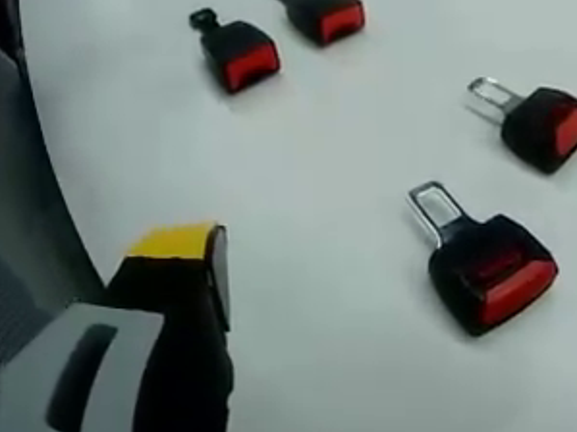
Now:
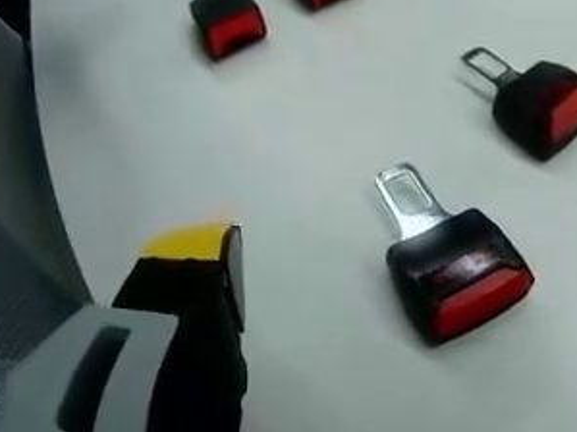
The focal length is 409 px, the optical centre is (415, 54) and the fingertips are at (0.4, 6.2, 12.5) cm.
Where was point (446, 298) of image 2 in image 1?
[490, 289]
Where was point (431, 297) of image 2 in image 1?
[476, 290]
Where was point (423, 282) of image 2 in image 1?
[467, 277]
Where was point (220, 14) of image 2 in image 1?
[235, 49]
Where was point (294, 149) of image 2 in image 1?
[322, 173]
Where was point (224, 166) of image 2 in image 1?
[255, 191]
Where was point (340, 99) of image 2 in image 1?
[359, 127]
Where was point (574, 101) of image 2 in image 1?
[572, 121]
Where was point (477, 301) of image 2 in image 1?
[517, 290]
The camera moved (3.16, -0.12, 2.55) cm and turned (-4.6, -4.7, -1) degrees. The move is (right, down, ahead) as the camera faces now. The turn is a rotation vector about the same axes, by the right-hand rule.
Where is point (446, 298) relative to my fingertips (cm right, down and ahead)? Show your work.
Match in image 1: (490, 289)
Lens distortion: too large to triangulate
Depth ≈ 13.5 cm
Right of the camera ≈ 1.2 cm
Down from the camera ≈ 9.3 cm
Offset = (right, down, depth) - fingertips = (1.2, 9.3, 13.5) - (0.4, 6.2, 12.5) = (0.8, 3.1, 1.0) cm
Between the fingers? no
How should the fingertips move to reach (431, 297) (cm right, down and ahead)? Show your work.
Match in image 1: (476, 290)
Lens distortion: too large to triangulate
Depth ≈ 13.6 cm
Right of the camera ≈ 0.6 cm
Down from the camera ≈ 9.3 cm
Offset = (right, down, depth) - fingertips = (0.6, 9.3, 13.6) - (0.4, 6.2, 12.5) = (0.2, 3.1, 1.1) cm
Between the fingers? no
